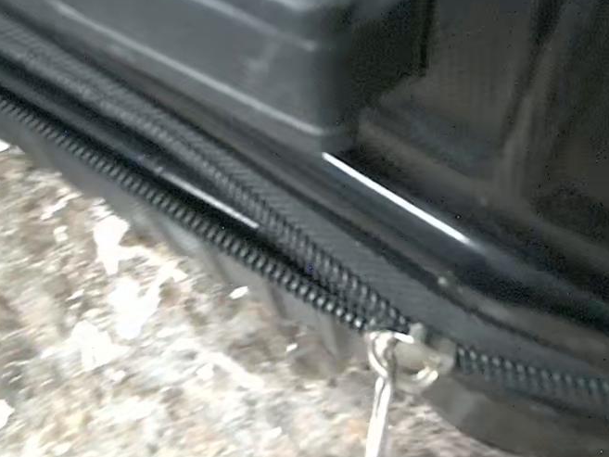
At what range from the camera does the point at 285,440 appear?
203 mm

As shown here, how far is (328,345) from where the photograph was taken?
0.21 m

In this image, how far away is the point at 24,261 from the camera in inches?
9.23

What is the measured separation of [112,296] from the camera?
227 mm

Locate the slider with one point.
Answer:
(407, 351)

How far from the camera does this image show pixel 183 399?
0.21 m

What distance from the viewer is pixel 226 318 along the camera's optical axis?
220mm

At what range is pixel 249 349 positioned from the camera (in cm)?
21.5

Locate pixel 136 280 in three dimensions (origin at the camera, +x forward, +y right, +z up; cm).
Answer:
(22.8, -5.9, -1.6)

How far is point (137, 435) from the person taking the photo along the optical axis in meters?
0.21

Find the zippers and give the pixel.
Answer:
(135, 172)

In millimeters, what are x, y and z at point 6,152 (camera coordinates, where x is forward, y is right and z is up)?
(253, -117, 29)
